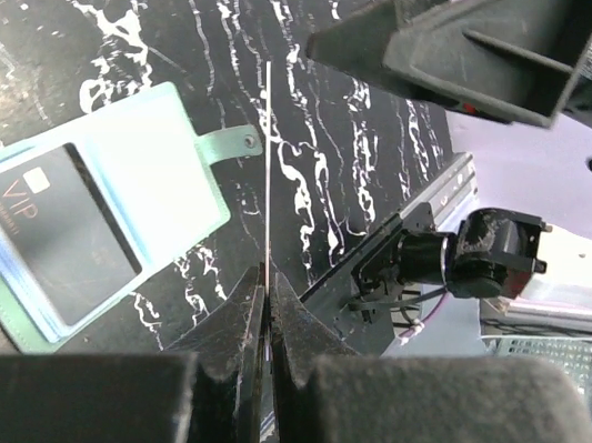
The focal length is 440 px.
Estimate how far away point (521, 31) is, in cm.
17.8
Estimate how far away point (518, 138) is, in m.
0.654
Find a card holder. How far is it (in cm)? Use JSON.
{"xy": [110, 194], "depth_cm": 24.8}
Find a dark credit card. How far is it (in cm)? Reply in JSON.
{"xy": [47, 203], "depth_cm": 22.2}
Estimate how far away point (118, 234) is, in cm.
25.2
